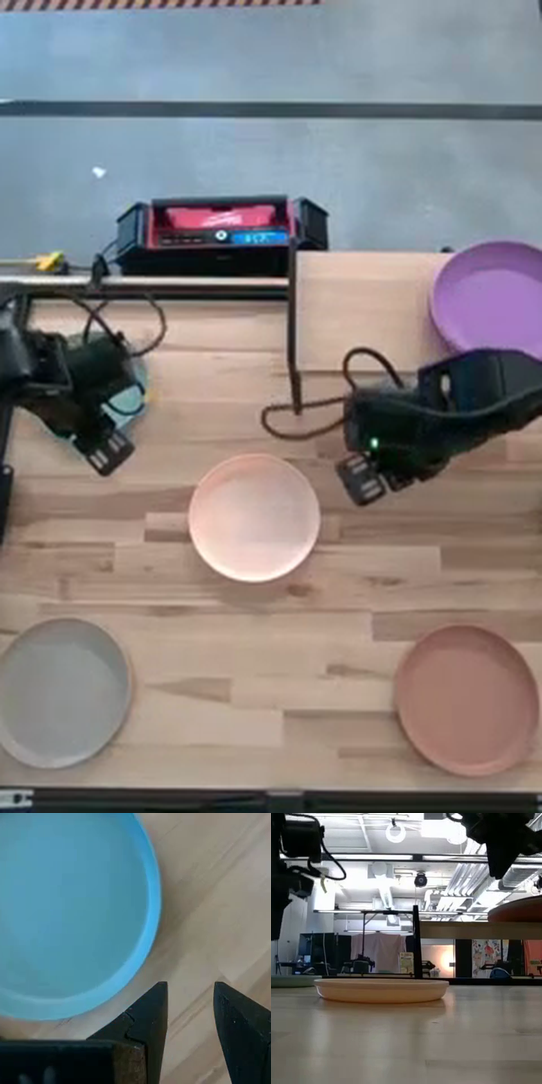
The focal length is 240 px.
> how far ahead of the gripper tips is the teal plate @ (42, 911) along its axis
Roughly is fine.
9 centimeters
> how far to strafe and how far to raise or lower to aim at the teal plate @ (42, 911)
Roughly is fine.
11 centimeters to the left; 2 centimeters up
